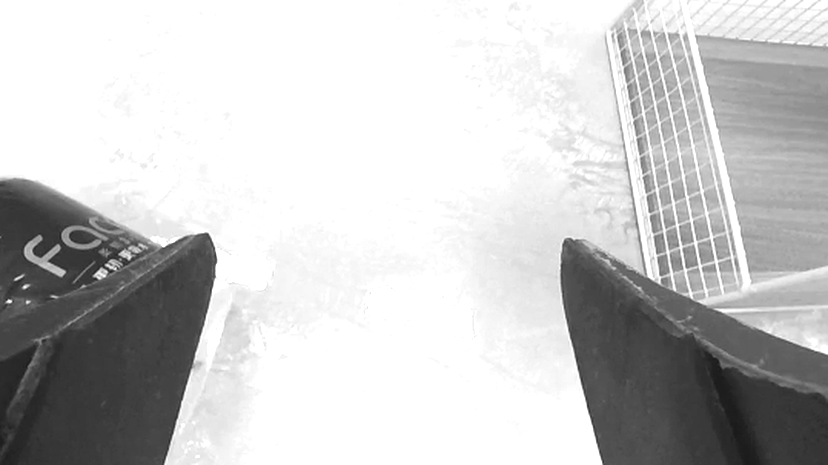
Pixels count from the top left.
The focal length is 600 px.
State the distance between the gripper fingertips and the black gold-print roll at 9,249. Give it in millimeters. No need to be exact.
158 mm.
